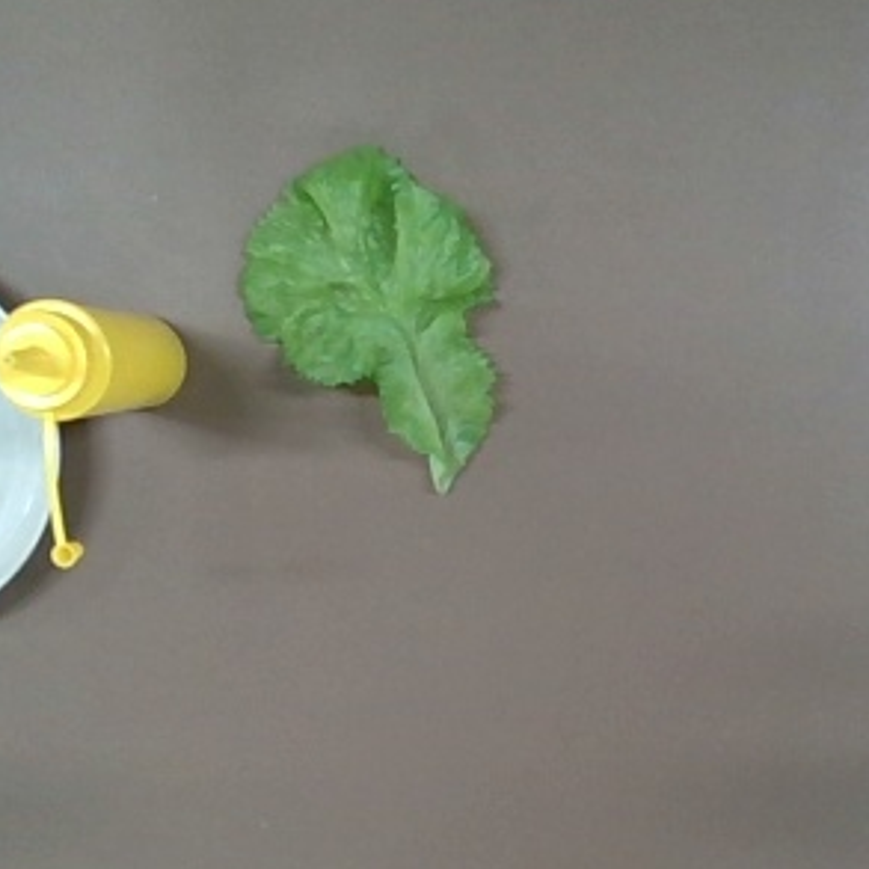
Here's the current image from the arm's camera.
### In a horizontally flipped copy of this photo, is the yellow mustard bottle at (66, 363) to the right or left of the green lettuce leaf?
Right.

### Which direction, right or left as seen in the image, should the green lettuce leaf be nudged to get it farther from the yellow mustard bottle at (66, 363)?
Right.

